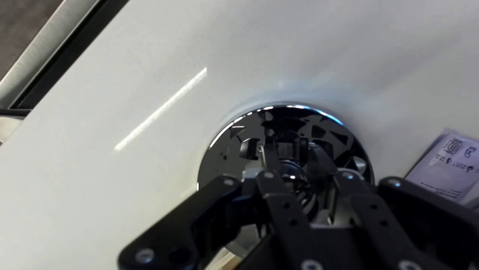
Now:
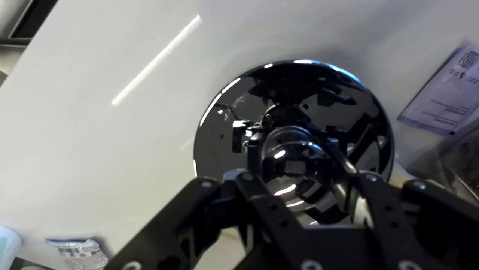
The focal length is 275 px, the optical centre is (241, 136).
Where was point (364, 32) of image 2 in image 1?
[347, 118]
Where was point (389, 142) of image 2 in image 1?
moved
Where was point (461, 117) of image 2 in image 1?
[453, 200]
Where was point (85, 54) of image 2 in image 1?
[75, 130]
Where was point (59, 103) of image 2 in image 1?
[45, 174]
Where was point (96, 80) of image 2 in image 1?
[84, 154]
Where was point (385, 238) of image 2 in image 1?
on the gripper
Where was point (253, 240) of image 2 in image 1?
on the gripper
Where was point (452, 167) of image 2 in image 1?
hidden
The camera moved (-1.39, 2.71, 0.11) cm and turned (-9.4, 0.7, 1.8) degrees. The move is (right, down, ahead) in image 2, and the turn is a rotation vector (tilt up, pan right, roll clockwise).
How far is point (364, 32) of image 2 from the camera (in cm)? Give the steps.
In image 1: (347, 118)
Lens distortion: small
Corrected for the turn = (347, 118) rotated by (9.4, -0.7, -1.8) degrees = (344, 69)
Shift in y = 69 - 32 = 37 px
Pixels from centre = 69 - 136 = -67 px
Depth = (focal length × move down - pixels from centre × move ahead) / shift = (275 × 2.71 - (-67) × 0.11) / 37 = (745.25 - (-7.37)) / 37 = 752.62 / 37 = 20.3 cm
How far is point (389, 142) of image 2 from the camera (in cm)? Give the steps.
In image 1: it moved, so can't triangulate
Depth ≈ 18.7 cm
